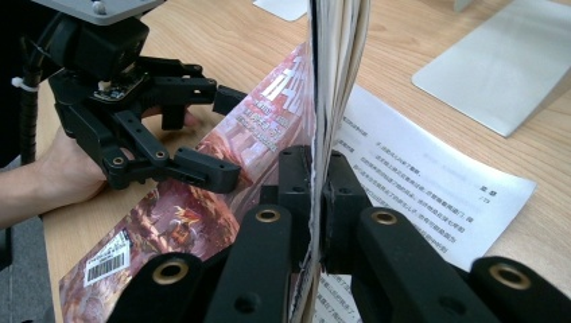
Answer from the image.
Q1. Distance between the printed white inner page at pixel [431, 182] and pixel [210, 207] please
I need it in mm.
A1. 147 mm

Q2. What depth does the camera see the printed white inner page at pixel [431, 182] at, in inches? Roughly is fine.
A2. 7 in

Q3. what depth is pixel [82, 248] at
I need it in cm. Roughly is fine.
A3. 24 cm

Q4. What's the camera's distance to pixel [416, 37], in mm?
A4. 256 mm

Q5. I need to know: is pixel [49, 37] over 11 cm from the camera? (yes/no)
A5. yes

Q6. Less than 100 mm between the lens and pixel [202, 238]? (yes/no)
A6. no

